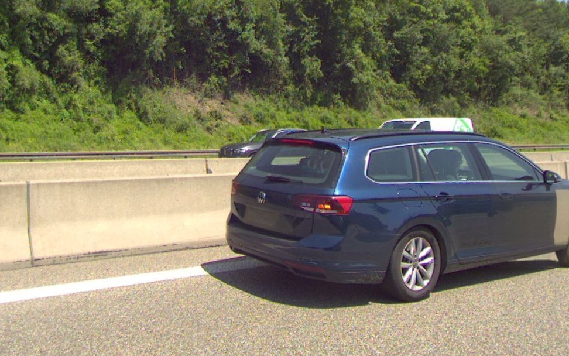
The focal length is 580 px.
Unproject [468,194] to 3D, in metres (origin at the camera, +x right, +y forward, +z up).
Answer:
(1.66, 5.70, -0.13)

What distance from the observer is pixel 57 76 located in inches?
1382

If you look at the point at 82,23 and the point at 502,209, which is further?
the point at 82,23

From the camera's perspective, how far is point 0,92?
3145 cm

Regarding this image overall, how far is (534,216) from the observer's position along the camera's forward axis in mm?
6389

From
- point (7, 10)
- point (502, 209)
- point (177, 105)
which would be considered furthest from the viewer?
point (177, 105)

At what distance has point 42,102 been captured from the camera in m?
32.1

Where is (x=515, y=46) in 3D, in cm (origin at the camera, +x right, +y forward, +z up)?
(2448, 6603, 1379)

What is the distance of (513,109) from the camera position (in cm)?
6618

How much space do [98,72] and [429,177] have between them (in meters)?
33.4

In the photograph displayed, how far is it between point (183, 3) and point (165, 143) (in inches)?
438

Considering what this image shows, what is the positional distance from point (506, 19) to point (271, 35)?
1301 inches

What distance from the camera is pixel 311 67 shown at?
45528 millimetres

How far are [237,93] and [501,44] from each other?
3229 centimetres

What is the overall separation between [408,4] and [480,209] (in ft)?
180

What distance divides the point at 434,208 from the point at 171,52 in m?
36.9

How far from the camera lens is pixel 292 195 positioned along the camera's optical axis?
4543 mm

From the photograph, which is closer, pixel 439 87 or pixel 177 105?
pixel 177 105

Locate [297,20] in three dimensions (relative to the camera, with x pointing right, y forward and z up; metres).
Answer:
(0.98, 45.56, 11.93)

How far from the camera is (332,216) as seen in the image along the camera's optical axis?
16.0 feet

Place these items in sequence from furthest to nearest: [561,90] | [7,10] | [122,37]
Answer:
[561,90], [122,37], [7,10]

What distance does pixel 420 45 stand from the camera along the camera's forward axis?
180 ft

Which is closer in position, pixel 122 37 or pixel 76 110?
pixel 76 110
